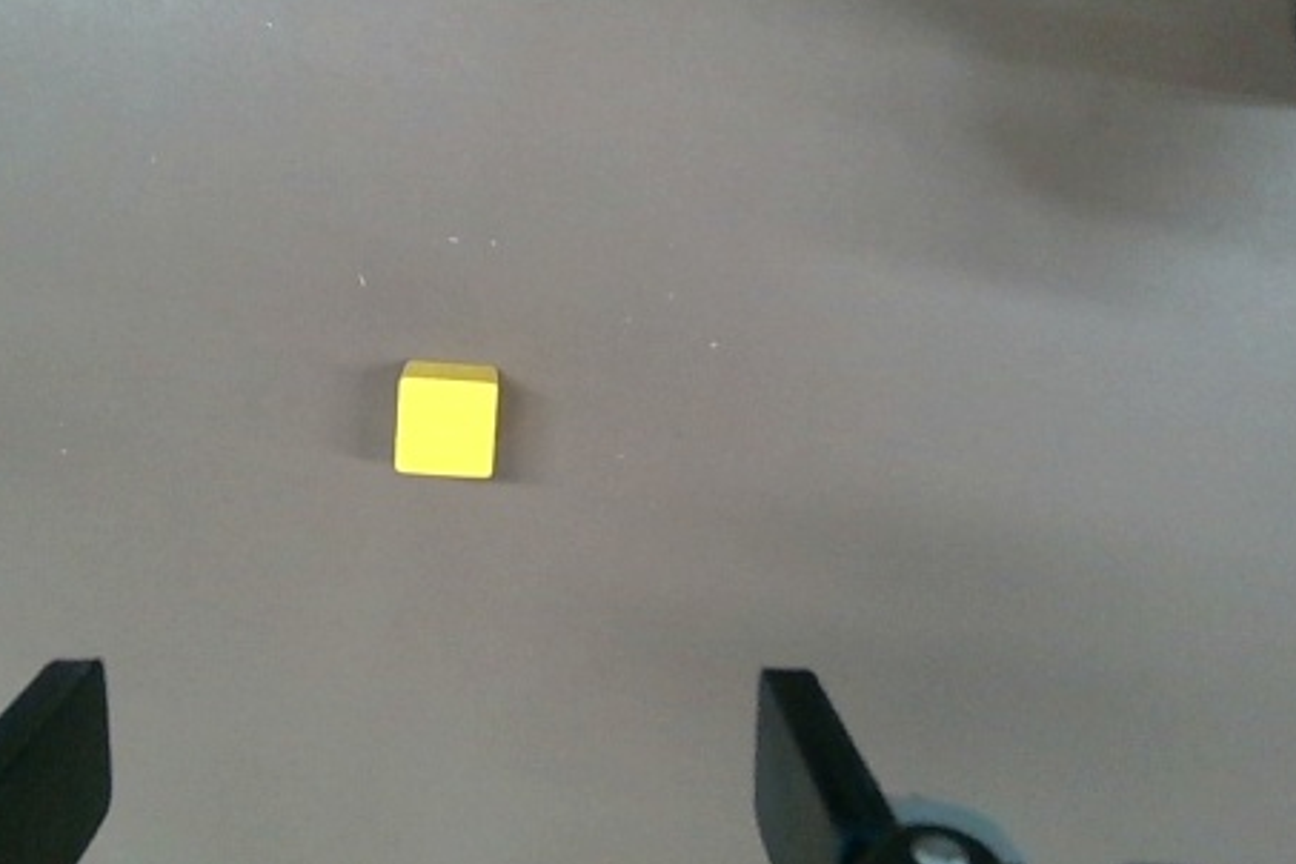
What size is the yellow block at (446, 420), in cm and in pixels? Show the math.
Real size ≈ 5.7 cm
Endpoints: (443, 475), (450, 364)
Apparent size = √((450 − 443)² + (475 − 364)²) = 111 px
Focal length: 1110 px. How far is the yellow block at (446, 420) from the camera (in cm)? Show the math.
Distance = focal length × real size ÷ apparent size = 1110 × 5.7 ÷ 111 = 57.0 cm
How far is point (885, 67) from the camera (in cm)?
58.1
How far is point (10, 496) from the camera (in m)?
0.62
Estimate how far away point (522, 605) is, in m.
0.62
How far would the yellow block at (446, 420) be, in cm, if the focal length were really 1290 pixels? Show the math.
Distance = focal length × real size ÷ apparent size = 1290 × 5.7 ÷ 111 = 66.2 cm
